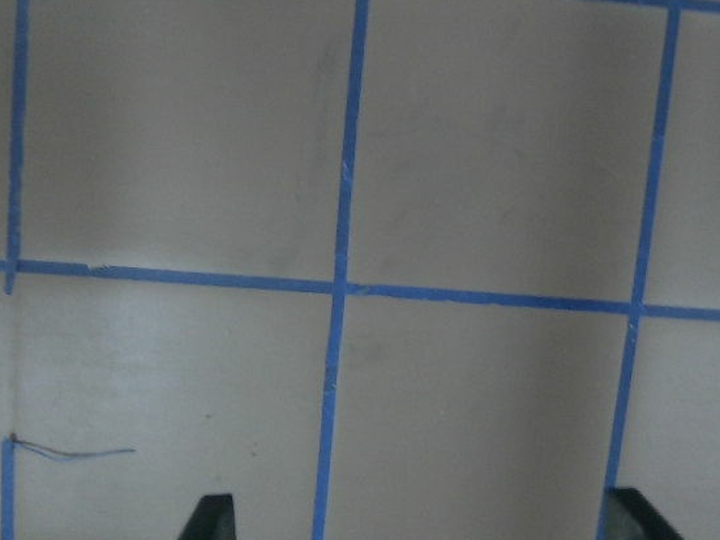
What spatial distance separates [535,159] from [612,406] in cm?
21.1

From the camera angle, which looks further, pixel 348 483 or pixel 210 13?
pixel 348 483

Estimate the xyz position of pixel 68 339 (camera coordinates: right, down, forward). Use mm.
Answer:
(-224, 54, 468)

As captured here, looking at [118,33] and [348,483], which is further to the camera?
[348,483]

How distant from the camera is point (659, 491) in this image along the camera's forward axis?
0.502 m

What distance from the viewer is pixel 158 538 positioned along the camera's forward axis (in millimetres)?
488

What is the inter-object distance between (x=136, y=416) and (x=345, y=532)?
193mm

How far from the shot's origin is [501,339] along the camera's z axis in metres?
0.482

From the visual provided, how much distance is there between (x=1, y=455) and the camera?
476 millimetres

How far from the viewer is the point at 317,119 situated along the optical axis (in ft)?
1.506

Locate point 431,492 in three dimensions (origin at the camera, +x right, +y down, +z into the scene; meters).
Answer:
(0.058, 0.183, 0.493)

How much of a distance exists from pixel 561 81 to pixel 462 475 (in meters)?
0.321

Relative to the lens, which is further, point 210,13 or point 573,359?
point 573,359

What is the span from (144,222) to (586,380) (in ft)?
1.214

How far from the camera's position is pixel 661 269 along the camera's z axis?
482mm

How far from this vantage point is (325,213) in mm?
466

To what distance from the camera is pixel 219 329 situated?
18.59 inches

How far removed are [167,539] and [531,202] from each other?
39.7cm

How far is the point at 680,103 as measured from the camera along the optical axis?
0.469m

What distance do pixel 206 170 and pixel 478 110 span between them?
210mm

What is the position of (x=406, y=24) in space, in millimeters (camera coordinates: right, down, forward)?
(34, -182, 454)
